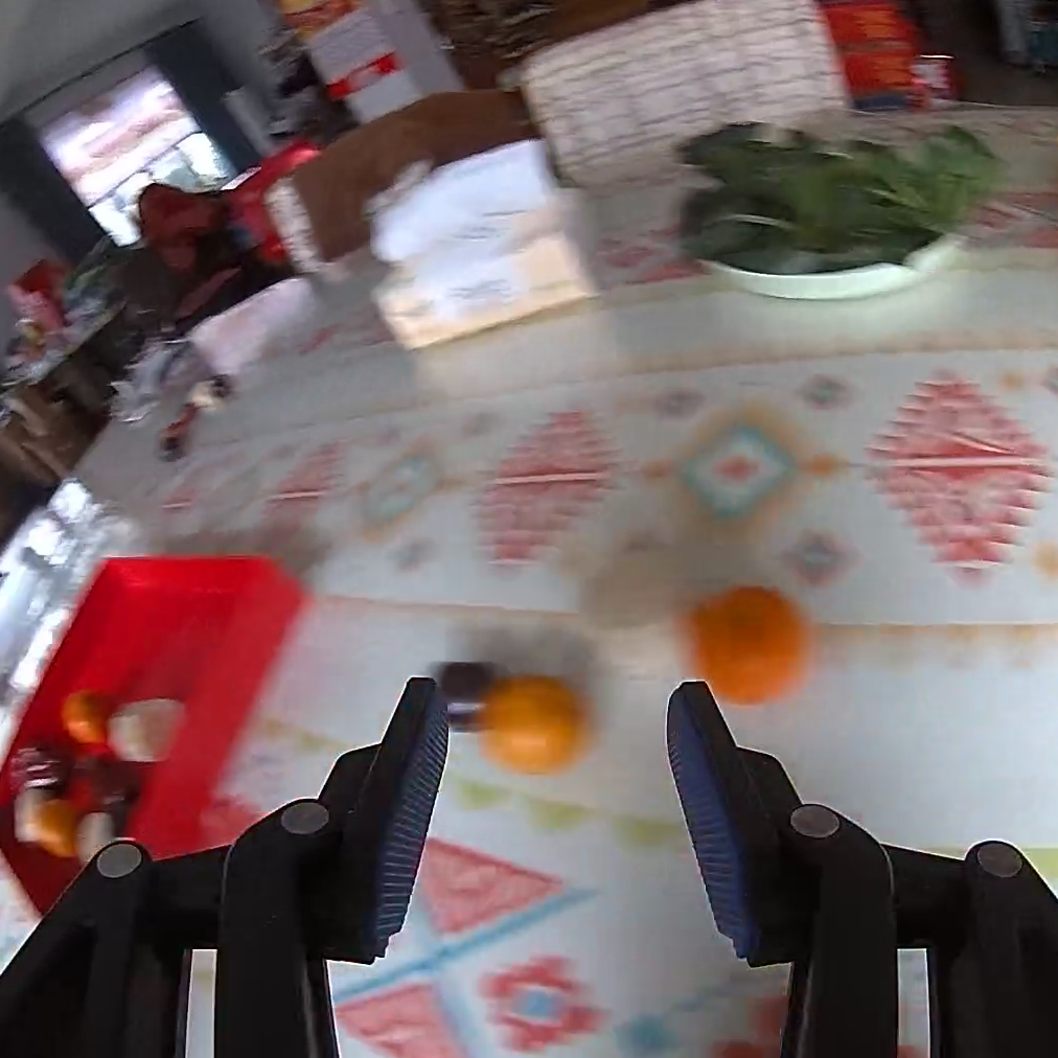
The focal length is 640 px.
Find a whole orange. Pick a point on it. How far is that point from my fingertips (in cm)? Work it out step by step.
Where the fingertips would meet: pixel (558, 706), depth ≈ 12.9 cm
Whole orange: pixel (751, 640), depth ≈ 17.5 cm
Ahead = object depth − fingertip depth = 17.5 − 12.9 = 4.6 cm
Right of the fingertips ≈ 5.5 cm
Down from the fingertips ≈ -0.5 cm
Distance = √(ahead² + right² + down²) = √(4.6² + 5.5² + (-0.5)²) = 7.2 cm
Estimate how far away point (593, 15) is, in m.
2.757
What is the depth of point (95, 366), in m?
3.532
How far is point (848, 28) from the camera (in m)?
1.371
